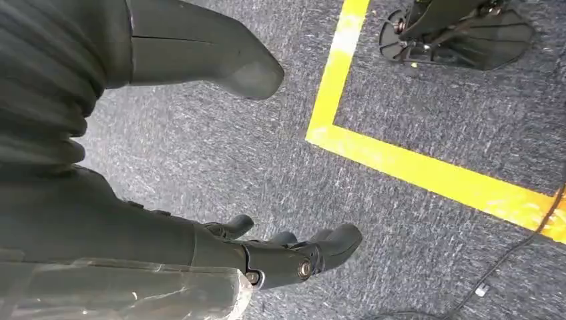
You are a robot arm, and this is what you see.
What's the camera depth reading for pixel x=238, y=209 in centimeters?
83.4 cm.

